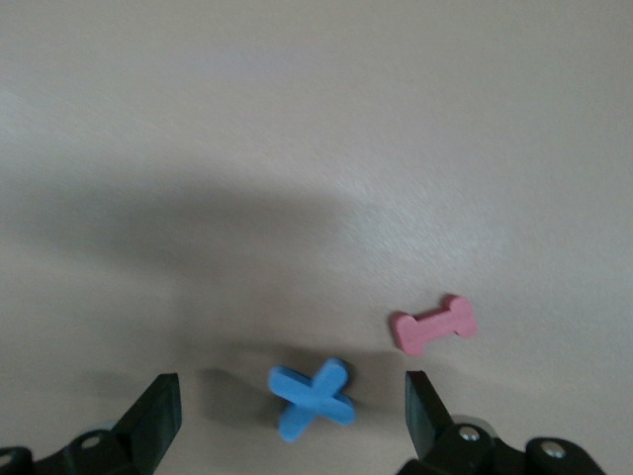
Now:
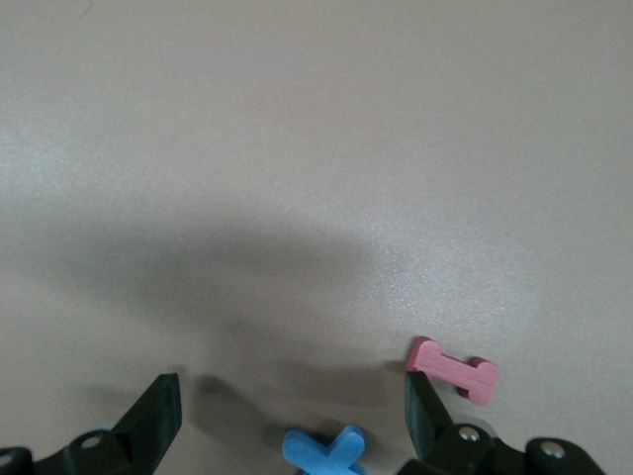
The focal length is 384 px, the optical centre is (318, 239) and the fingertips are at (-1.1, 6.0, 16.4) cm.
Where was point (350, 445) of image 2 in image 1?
[333, 376]
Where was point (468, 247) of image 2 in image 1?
[442, 185]
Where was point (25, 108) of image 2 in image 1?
out of view
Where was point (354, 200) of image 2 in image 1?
[331, 142]
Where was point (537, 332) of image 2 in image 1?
[506, 264]
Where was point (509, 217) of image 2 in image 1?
[482, 154]
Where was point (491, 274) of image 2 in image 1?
[464, 211]
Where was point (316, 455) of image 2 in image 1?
[302, 387]
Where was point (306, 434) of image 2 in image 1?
[291, 370]
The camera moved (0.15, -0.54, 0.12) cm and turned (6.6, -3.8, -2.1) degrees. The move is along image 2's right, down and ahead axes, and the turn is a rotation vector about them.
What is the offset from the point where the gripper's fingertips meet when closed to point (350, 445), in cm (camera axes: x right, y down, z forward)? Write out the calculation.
Match in image 1: (333, 376)
Lens distortion: small
Corrected for the turn = (333, 376) rotated by (-6.6, 3.8, 2.1) degrees = (354, 430)
Disparity in y = 430 − 445 = -15 px
Pixels from centre = 430 − 239 = 191 px
Depth = (focal length × move down − pixels from centre × move ahead) / disparity = (384 × (-0.54) − 191 × 0.12) / (-15) = (-207.36 − 22.92) / (-15) = -230.28 / (-15) = 15.4 cm
Right of the camera = (x − centre x) × depth / focal length = (350 − 318) × 15.4 / 384 = 1.3 cm
Down from the camera = (y − centre y) × depth / focal length = (445 − 239) × 15.4 / 384 = 8.3 cm
From the fingertips = (right, down, depth) − fingertips = (1.3, 8.3, 15.4) − (-1.1, 6.0, 16.4) = (2.4, 2.3, -1.0) cm
Between the fingers? no
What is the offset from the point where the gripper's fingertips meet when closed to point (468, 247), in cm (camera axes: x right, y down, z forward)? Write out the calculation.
Match in image 1: (442, 185)
Lens distortion: small
Corrected for the turn = (442, 185) rotated by (-6.6, 3.8, 2.1) degrees = (471, 234)
Disparity in y = 234 − 247 = -13 px
Pixels from centre = 234 − 239 = -5 px
Depth = (focal length × move down − pixels from centre × move ahead) / disparity = (384 × (-0.54) − (-5) × 0.12) / (-13) = (-207.36 − (-0.6)) / (-13) = -206.76 / (-13) = 15.9 cm
Right of the camera = (x − centre x) × depth / focal length = (468 − 318) × 15.9 / 384 = 6.2 cm
Down from the camera = (y − centre y) × depth / focal length = (247 − 239) × 15.9 / 384 = 0.3 cm
From the fingertips = (right, down, depth) − fingertips = (6.2, 0.3, 15.9) − (-1.1, 6.0, 16.4) = (7.3, -5.7, -0.5) cm
Between the fingers? no
